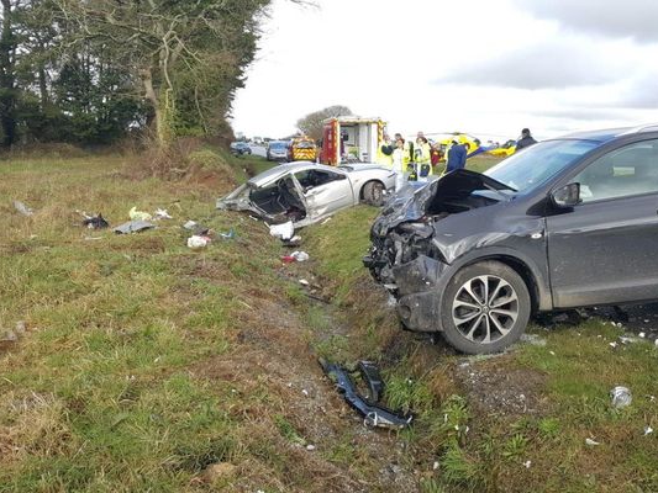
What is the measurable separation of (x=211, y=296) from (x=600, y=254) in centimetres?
399

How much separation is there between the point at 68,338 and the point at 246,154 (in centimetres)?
4171

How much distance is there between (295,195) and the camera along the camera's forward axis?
1304 centimetres

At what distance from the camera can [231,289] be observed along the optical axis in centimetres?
691

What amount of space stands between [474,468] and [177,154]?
18543 millimetres

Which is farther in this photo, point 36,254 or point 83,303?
point 36,254

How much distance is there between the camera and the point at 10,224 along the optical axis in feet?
34.5

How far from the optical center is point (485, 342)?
469 cm

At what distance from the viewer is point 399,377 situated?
5304mm

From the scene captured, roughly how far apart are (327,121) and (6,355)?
22273 millimetres

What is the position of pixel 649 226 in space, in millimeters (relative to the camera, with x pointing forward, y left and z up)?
(4635, -2605, 165)

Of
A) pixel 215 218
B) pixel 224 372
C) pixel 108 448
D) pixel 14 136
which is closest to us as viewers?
pixel 108 448

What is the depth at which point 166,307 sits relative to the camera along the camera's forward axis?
19.5 ft

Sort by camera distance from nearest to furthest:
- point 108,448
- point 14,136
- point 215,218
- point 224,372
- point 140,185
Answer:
point 108,448 → point 224,372 → point 215,218 → point 140,185 → point 14,136

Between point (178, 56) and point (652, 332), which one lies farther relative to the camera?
point (178, 56)

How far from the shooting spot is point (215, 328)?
5560 mm

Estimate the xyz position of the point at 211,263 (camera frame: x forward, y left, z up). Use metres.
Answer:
(7.86, 1.63, -0.23)

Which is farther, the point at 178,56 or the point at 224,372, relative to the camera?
the point at 178,56

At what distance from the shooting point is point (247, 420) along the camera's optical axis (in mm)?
3934

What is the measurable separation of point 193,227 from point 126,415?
275 inches

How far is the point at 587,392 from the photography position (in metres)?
3.98

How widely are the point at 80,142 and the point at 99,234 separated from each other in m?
30.9

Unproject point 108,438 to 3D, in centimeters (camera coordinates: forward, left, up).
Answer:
(364, 142, -124)
